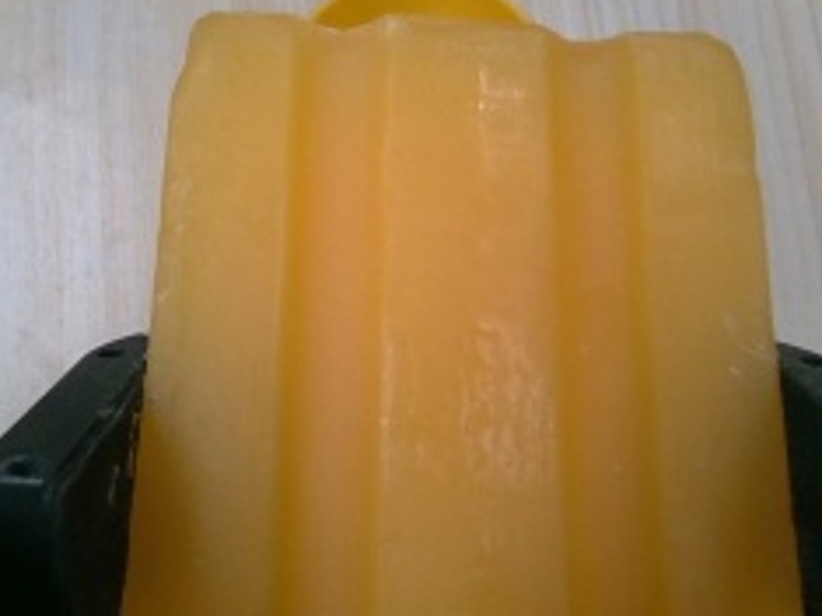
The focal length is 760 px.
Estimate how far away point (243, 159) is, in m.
0.083
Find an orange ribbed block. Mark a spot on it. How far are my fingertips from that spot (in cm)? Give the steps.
Where the fingertips would meet: at (433, 362), depth ≈ 11.2 cm
Orange ribbed block: at (463, 516), depth ≈ 7.4 cm
Forward = object depth - fingertip depth = 7.4 - 11.2 = -3.8 cm
Right of the fingertips ≈ 0.0 cm
Down from the fingertips ≈ 1.3 cm
Distance = √(forward² + right² + down²) = √((-3.8)² + 0.0² + 1.3²) = 4.0 cm
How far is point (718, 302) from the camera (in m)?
0.081
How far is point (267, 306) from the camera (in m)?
0.080
